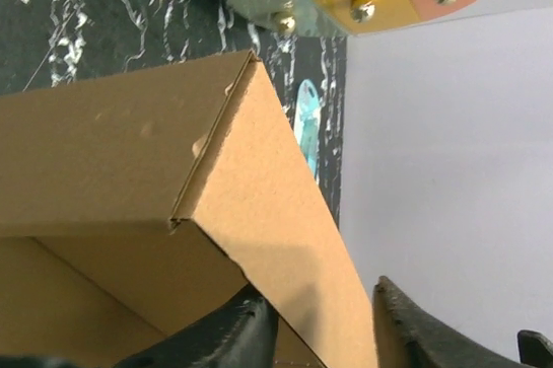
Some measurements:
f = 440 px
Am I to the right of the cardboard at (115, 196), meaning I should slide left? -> Yes.
